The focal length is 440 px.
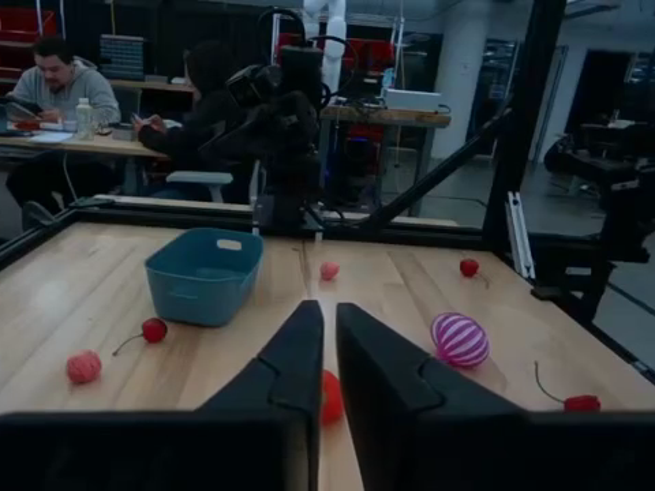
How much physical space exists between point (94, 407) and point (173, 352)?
9.1 cm

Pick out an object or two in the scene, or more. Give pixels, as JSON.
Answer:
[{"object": "tub", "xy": [205, 273]}]

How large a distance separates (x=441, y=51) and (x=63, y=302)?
5.087m

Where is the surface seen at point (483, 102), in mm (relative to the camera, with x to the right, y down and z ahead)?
(1675, -1540, 4938)

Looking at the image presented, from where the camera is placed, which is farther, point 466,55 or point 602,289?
point 466,55

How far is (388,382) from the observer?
0.225ft

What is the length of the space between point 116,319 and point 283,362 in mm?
436

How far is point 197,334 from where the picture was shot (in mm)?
442

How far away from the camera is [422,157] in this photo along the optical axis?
2.693 metres

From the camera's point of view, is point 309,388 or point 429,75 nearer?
point 309,388

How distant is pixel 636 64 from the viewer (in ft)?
14.814

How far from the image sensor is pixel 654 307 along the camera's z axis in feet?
9.662

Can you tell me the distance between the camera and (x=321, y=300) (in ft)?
1.796

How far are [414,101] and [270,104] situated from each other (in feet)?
7.394

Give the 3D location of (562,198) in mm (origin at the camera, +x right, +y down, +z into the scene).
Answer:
(2506, -502, 4951)

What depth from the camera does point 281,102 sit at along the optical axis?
560mm

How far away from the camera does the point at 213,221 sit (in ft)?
2.454
